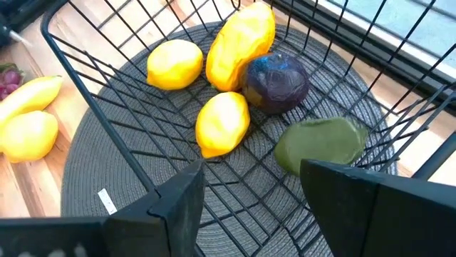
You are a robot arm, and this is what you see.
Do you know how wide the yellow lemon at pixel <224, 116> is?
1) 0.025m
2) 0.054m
2) 0.054m
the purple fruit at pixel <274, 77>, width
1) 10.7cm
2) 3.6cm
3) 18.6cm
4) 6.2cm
4) 6.2cm
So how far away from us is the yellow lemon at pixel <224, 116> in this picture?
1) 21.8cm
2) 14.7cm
1) 21.8cm
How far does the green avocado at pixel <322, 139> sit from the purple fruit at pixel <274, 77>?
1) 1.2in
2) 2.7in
2) 2.7in
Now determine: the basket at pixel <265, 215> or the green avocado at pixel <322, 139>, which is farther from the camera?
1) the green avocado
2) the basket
2) the basket
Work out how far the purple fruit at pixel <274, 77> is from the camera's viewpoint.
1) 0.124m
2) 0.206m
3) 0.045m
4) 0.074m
2) 0.206m
